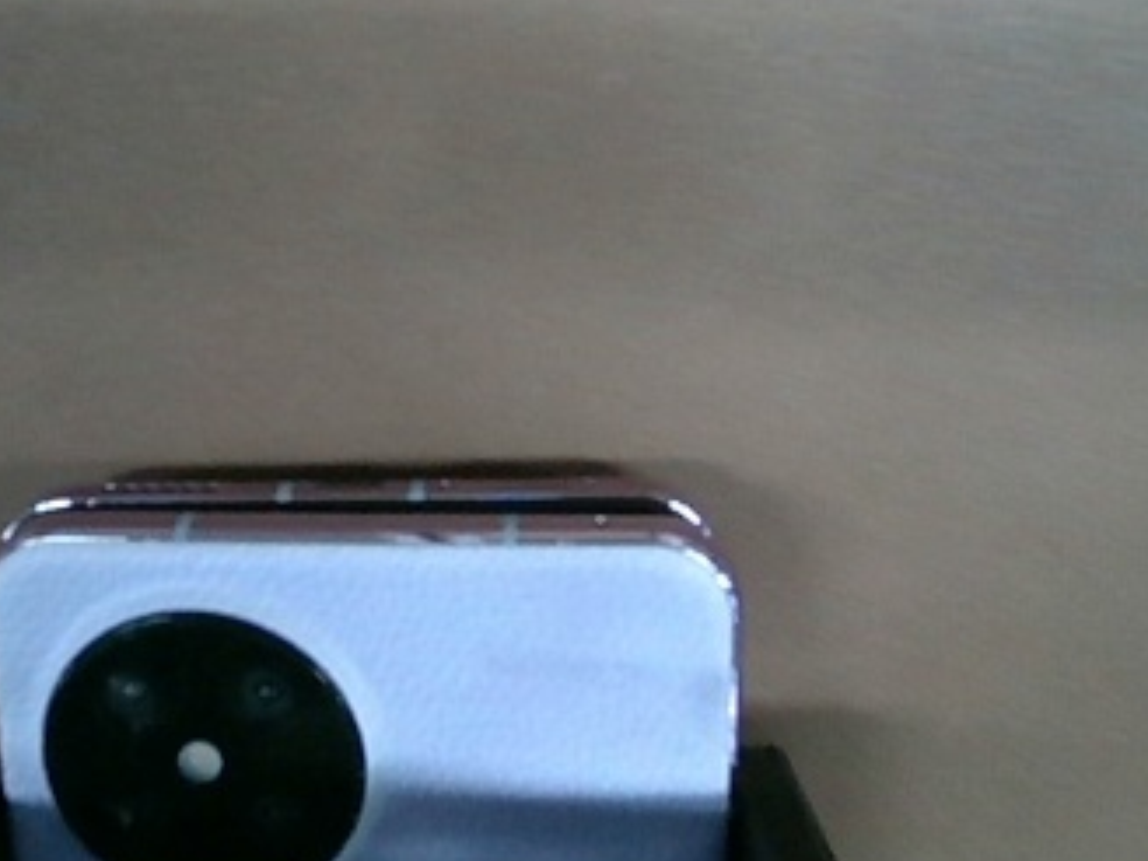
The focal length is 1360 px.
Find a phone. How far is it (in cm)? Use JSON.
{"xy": [362, 803], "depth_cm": 13.1}
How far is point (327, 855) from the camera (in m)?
0.132
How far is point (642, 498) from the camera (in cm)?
13.6
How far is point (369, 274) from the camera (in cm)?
13.7
